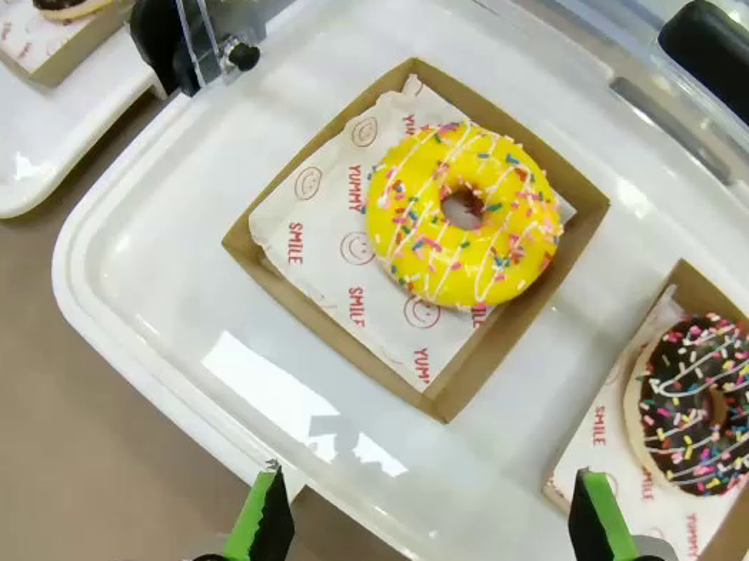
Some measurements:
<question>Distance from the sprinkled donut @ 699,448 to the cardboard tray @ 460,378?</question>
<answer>12 centimetres.</answer>
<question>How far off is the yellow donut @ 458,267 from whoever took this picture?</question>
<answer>23 centimetres.</answer>
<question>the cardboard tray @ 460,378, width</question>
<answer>14 centimetres.</answer>
